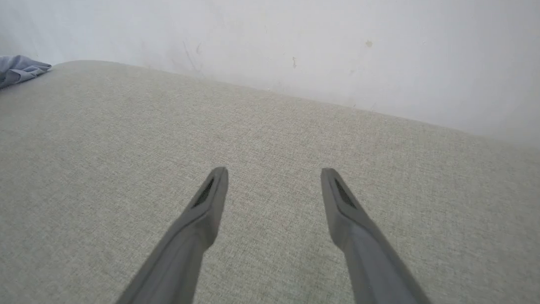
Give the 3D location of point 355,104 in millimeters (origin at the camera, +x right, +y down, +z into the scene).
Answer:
(157, -87, 443)

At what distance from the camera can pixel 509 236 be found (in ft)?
0.54

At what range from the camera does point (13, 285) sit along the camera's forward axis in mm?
152

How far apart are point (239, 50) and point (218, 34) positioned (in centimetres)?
5.6

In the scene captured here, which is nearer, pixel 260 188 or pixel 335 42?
pixel 260 188

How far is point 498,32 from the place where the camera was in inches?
11.21

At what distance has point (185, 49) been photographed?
55.7cm

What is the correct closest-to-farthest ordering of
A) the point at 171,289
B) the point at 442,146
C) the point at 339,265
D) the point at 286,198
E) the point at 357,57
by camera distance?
1. the point at 171,289
2. the point at 339,265
3. the point at 286,198
4. the point at 442,146
5. the point at 357,57

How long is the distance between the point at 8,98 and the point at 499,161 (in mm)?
659

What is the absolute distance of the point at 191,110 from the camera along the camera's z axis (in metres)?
0.30

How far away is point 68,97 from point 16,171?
165 mm

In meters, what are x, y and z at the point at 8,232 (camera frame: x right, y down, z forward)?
(-0.197, 0.060, 0.180)

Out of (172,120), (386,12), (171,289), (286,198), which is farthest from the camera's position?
(386,12)

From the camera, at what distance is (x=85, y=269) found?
0.514ft

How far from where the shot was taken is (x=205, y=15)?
0.47 meters

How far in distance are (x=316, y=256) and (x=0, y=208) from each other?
0.26m

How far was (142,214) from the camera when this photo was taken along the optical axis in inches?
7.27

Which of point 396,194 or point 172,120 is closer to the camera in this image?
point 396,194

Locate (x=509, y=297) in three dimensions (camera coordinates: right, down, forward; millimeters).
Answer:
(140, 85, 135)

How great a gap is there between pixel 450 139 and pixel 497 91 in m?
0.16

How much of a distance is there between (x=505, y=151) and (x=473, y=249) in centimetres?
15.0

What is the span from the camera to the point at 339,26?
14.57 inches

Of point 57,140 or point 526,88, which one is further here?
point 526,88
